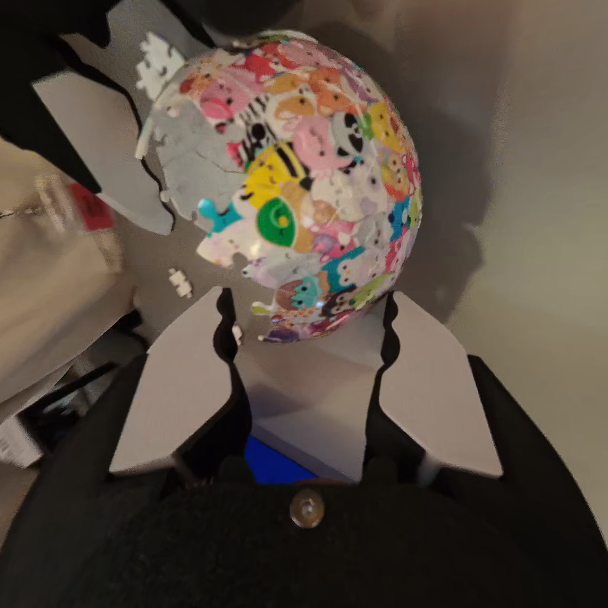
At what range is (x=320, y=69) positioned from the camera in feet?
0.28

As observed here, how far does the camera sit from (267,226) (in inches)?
3.15

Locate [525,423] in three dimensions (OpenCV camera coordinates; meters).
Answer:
(0.054, 0.029, 0.066)

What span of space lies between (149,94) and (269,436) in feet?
1.28

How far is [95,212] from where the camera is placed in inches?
14.72

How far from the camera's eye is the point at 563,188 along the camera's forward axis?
13.2cm

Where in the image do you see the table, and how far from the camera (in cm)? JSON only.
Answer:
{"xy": [537, 304], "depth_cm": 15.4}

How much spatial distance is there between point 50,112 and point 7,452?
0.85 meters

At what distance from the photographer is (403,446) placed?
0.06 metres

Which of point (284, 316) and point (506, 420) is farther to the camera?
point (284, 316)

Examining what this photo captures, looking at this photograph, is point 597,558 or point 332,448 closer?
point 597,558

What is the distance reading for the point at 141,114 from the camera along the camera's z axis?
270 millimetres

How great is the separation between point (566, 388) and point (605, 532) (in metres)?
0.12

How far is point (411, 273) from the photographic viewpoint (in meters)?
0.19

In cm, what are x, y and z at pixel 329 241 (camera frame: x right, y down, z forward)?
(0.8, -1.8, 8.4)

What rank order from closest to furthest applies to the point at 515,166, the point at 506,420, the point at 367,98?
the point at 506,420, the point at 367,98, the point at 515,166

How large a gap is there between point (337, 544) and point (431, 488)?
0.099 feet

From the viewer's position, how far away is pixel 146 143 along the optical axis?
107 millimetres
